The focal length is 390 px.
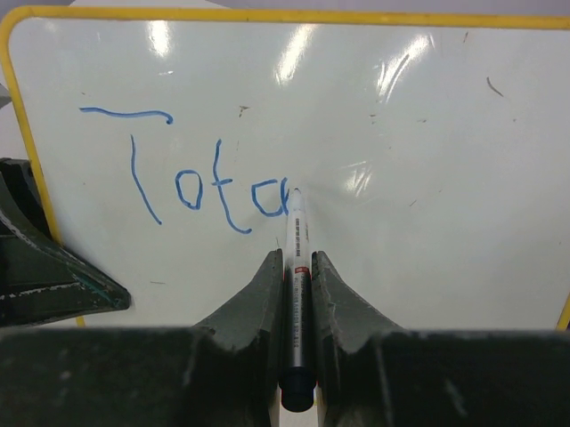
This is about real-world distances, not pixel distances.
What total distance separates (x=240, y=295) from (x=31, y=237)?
205 millimetres

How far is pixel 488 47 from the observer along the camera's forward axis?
19.4 centimetres

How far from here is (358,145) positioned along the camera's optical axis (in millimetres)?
225

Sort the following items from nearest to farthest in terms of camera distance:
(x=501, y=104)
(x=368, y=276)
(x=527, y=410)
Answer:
1. (x=527, y=410)
2. (x=501, y=104)
3. (x=368, y=276)

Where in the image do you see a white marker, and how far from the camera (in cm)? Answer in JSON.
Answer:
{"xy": [297, 228], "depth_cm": 16.0}

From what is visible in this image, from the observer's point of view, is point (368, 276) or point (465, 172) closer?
point (465, 172)

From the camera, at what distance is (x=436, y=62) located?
0.659 ft

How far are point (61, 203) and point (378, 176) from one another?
20.5 centimetres

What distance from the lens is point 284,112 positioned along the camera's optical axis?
8.69 inches

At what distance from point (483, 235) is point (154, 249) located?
218 millimetres

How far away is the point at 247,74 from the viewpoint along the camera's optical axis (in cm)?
21.4

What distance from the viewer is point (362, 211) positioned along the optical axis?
0.800 ft

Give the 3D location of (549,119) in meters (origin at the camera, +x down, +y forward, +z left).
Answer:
(-0.052, 0.204, -0.146)

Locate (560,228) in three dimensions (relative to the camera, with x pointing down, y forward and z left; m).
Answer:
(0.009, 0.232, -0.173)

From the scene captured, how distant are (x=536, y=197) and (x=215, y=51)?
0.207 meters

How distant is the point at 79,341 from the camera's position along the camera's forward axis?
3.6 cm

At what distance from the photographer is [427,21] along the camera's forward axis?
0.192 metres

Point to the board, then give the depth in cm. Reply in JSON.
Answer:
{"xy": [461, 169], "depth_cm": 22.6}
